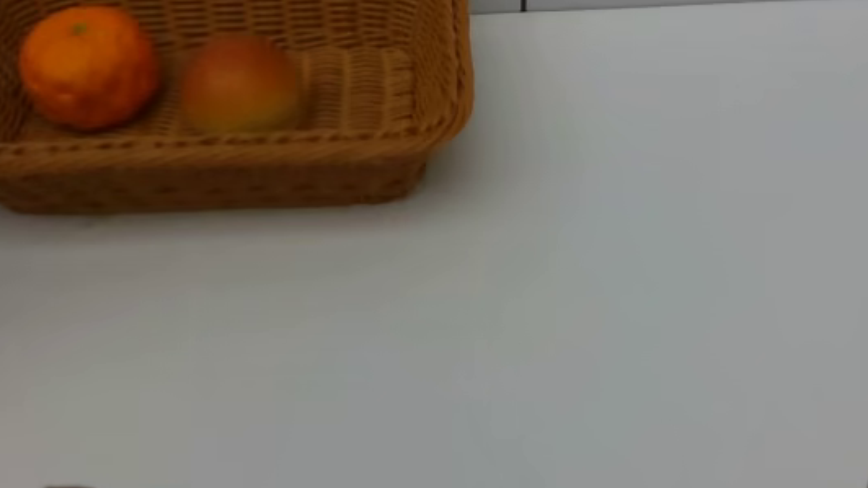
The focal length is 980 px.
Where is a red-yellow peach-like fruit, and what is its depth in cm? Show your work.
Position in the image: (242, 82)
Opposite edges: (178, 90), (303, 77)
Size in pixels = sqrt((303 - 178)^2 + (90 - 77)^2) = 126 px
True size: about 6.6 cm
Depth = focal length * true size / size in pixels = 980 * 6.6 / 126 = 51.3 cm
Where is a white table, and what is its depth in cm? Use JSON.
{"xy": [632, 288], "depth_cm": 47.9}
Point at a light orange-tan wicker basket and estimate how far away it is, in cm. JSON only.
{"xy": [209, 185], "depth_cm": 49.7}
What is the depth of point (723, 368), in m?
0.445
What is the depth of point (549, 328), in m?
0.464
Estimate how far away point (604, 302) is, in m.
0.473
